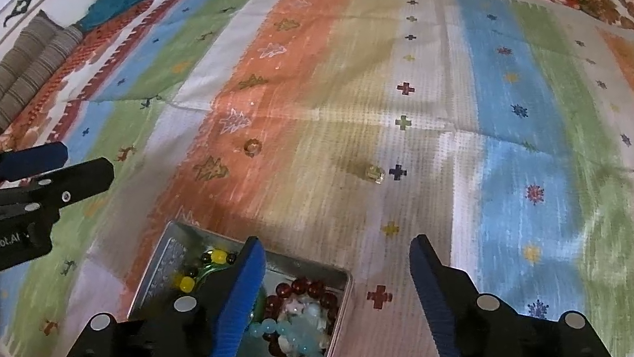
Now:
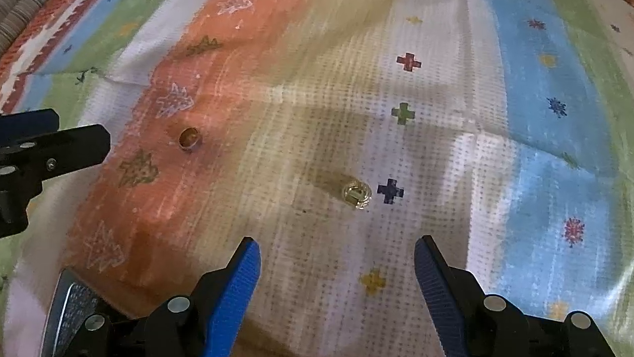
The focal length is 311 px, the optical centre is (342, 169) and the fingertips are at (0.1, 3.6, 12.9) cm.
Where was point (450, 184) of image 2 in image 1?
[438, 165]
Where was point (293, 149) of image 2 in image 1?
[330, 149]
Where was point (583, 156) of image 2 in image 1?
[542, 143]
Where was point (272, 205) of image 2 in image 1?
[318, 184]
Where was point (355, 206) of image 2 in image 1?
[375, 182]
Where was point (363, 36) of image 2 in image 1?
[373, 70]
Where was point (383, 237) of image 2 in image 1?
[395, 200]
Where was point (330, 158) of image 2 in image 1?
[356, 153]
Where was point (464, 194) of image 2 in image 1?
[448, 171]
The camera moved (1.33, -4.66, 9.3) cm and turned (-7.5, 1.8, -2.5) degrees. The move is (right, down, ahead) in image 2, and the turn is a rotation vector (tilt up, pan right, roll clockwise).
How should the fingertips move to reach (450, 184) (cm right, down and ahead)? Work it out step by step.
In image 1: (438, 165)
Lens distortion: small
Without the rotation = (438, 165) rotated by (7.5, -1.8, 2.5) degrees = (429, 128)
Parallax in y = 128 - 184 = -56 px
Pixels from centre = 128 - 169 = -41 px
Depth = (focal length * move down - pixels from centre * move ahead) / parallax = (311 * (-4.66) - (-41) * 9.3) / (-56) = (-1449.26 - (-381.3)) / (-56) = -1067.96 / (-56) = 19.1 cm
Right of the camera ~ 7.0 cm
Down from the camera ~ 1.0 cm
From the fingertips = (right, down, depth) - fingertips = (7.0, 1.0, 19.1) - (0.1, 3.6, 12.9) = (6.9, -2.6, 6.2) cm
Between the fingers? no
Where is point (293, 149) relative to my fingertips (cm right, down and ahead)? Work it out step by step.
In image 1: (330, 149)
Lens distortion: small
Without the rotation = (330, 149) rotated by (7.5, -1.8, 2.5) degrees = (322, 107)
Parallax in y = 107 - 149 = -42 px
Pixels from centre = 107 - 169 = -62 px
Depth = (focal length * move down - pixels from centre * move ahead) / parallax = (311 * (-4.66) - (-62) * 9.3) / (-42) = (-1449.26 - (-576.6)) / (-42) = -872.66 / (-42) = 20.8 cm
Right of the camera = (x - centre x) * depth / focal length = (293 - 342) * 20.8 / 311 = -3.3 cm
Down from the camera = (y - centre y) * depth / focal length = (149 - 169) * 20.8 / 311 = -1.3 cm
From the fingertips = (right, down, depth) - fingertips = (-3.3, -1.3, 20.8) - (0.1, 3.6, 12.9) = (-3.4, -4.9, 7.9) cm
Between the fingers? no
